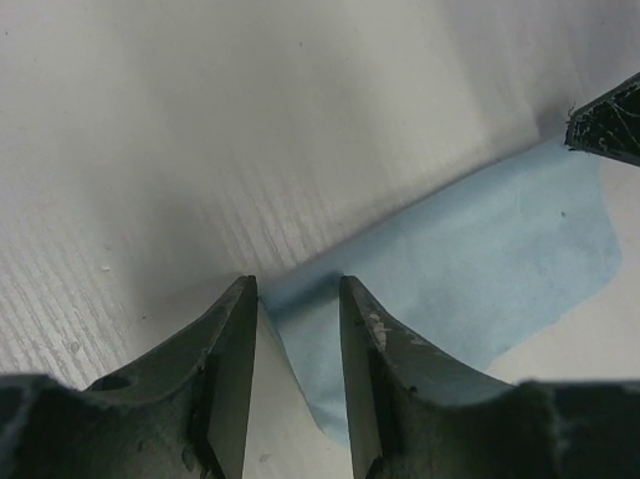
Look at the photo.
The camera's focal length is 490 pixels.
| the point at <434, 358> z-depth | 3 in |
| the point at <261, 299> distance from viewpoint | 6 in |
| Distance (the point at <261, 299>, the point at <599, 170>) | 6 in |
